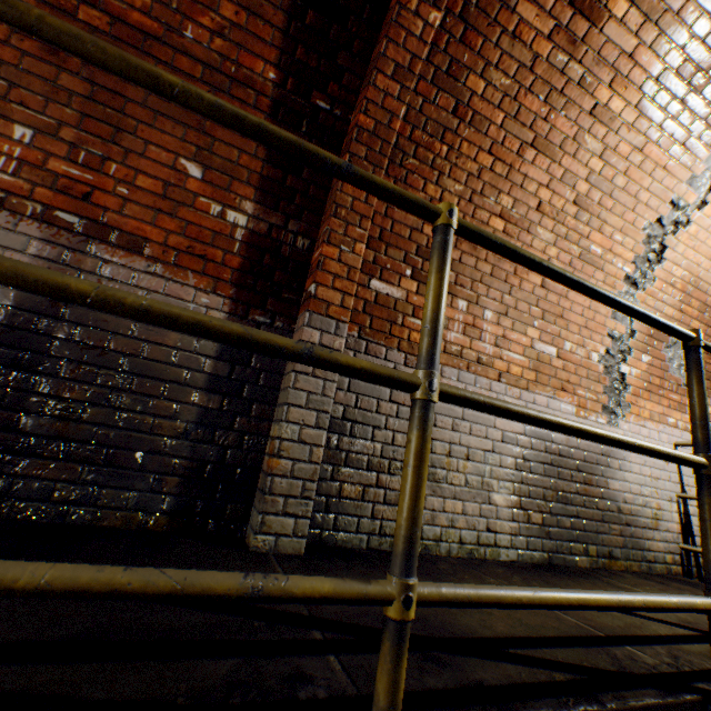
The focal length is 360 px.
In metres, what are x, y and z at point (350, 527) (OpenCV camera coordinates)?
(-0.03, 1.05, 2.17)

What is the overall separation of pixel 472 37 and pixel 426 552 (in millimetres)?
3418

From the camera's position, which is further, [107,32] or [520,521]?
[520,521]

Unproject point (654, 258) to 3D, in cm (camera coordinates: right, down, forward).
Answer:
(291, -94, 346)

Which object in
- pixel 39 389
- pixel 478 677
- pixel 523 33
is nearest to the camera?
pixel 478 677

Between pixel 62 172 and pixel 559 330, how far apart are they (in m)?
3.68

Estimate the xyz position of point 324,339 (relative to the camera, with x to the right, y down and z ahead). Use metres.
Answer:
(-0.18, -0.09, 2.08)

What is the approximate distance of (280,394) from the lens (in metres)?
2.10

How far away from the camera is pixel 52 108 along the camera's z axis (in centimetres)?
188

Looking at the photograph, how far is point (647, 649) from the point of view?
1.40m

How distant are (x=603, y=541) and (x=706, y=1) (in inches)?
155

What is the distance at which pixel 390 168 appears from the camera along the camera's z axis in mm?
2549

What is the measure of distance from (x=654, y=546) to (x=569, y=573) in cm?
142

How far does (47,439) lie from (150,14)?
233 cm

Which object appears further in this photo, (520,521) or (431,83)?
(520,521)

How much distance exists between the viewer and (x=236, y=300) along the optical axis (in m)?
2.13

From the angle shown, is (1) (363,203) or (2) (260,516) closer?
(2) (260,516)

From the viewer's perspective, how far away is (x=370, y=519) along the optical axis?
7.30 ft

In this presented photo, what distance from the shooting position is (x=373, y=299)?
250cm

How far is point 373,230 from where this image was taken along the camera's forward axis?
8.34ft

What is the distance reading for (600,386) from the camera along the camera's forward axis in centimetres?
331

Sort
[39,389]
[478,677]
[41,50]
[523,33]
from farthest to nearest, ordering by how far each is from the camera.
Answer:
[523,33] > [41,50] > [39,389] > [478,677]

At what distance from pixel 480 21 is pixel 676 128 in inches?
73.9
